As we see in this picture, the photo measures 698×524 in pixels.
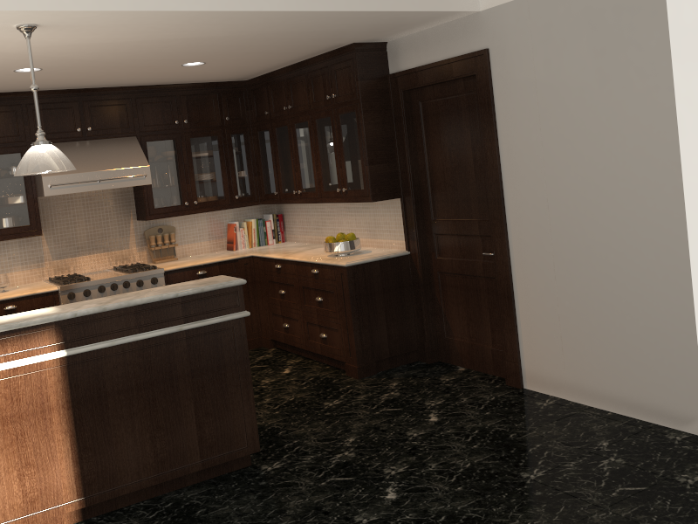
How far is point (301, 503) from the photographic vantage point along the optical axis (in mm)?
4004

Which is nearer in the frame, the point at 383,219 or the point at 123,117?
the point at 383,219

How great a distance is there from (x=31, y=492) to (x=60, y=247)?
3.56 metres

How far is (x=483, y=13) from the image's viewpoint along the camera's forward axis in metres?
5.10

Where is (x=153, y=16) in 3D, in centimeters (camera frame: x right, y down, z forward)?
(-106, -133, 406)

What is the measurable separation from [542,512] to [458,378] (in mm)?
2167

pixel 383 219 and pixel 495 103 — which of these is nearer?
pixel 495 103

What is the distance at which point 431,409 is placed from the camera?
17.1 ft

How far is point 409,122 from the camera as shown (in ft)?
19.8

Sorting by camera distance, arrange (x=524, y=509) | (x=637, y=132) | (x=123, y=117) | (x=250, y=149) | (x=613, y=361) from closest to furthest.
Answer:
(x=524, y=509)
(x=637, y=132)
(x=613, y=361)
(x=123, y=117)
(x=250, y=149)

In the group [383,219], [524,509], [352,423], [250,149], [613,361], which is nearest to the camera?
[524,509]

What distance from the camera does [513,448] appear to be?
4420 mm

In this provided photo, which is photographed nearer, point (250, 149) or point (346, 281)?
point (346, 281)

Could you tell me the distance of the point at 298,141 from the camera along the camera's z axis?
6904 mm

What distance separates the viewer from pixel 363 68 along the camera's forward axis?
5.95 m

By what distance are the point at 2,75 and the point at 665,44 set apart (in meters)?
4.45

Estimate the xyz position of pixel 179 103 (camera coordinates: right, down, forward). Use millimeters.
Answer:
(-1619, -1509, 7207)

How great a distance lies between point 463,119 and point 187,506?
127 inches

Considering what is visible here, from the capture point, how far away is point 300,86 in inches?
265

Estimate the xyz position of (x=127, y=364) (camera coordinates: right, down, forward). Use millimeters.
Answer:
(-1163, 536, 4069)

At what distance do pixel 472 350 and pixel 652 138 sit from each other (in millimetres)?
2304

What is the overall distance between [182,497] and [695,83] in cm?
413

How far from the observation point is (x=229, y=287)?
171 inches
